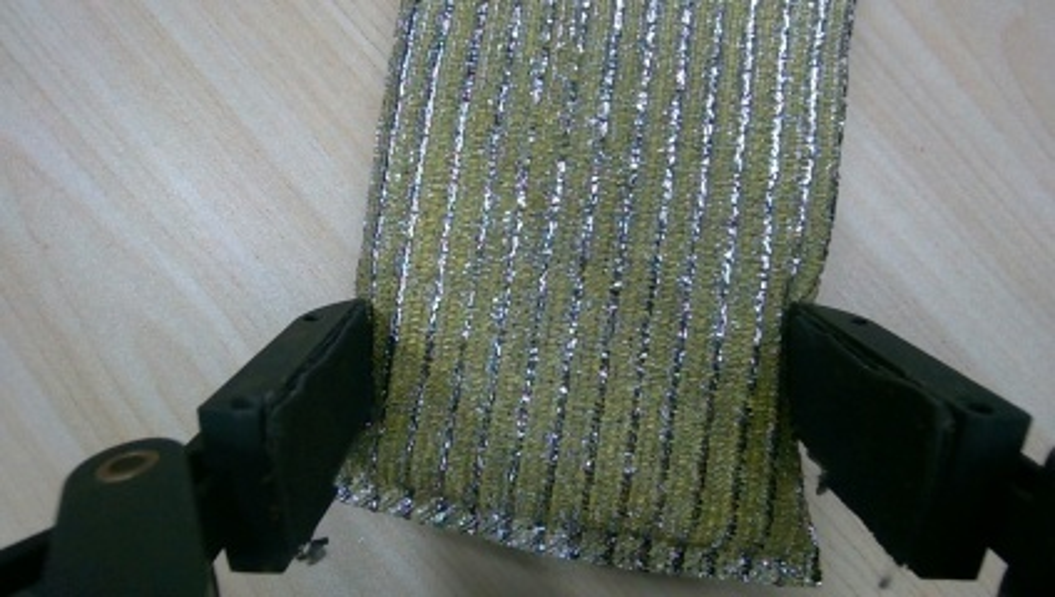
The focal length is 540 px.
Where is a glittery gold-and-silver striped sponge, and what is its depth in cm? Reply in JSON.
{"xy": [603, 195], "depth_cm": 9.2}
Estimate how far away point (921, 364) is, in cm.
6.8
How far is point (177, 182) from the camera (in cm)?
11.6
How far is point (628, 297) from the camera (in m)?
0.090
